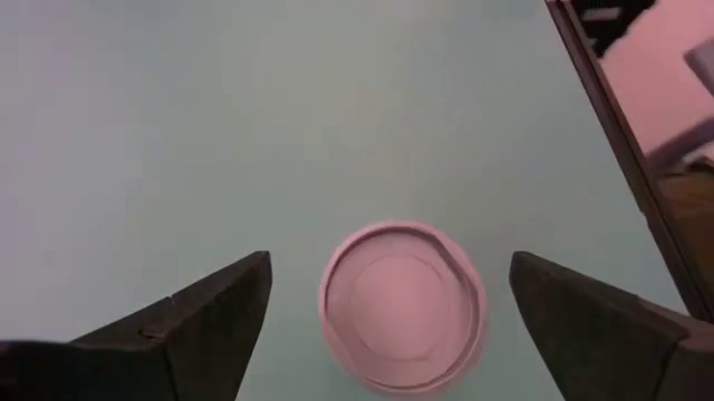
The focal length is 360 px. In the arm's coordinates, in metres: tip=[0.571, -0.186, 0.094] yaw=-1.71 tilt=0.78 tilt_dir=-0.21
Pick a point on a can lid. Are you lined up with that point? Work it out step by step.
Can lid: pixel (403, 293)
Where the gripper would land if lowered vertically: (382, 287)
Gap right in the picture ≈ 0.007 m
Gap up in the picture ≈ -0.002 m
Picture right, in the arm's axes = (cos(yaw), sin(yaw)) = (cos(-1.71), sin(-1.71)) = (-0.139, -0.990)
Picture up, in the arm's axes = (-sin(yaw), cos(yaw)) = (0.990, -0.139)
Move = gap right × picture right + gap up × picture up = 0.007 × (-0.139, -0.990) + (-0.002) × (0.990, -0.139) = (-0.003, -0.007) m
Target = tip + move = (0.571, -0.186) + (-0.003, -0.007) = (0.568, -0.193) m
Length of the move = √((-0.003)² + (-0.007)²) = 0.008 m
Lined up (within 0.02 m)? 0.008 < 0.02, so yes
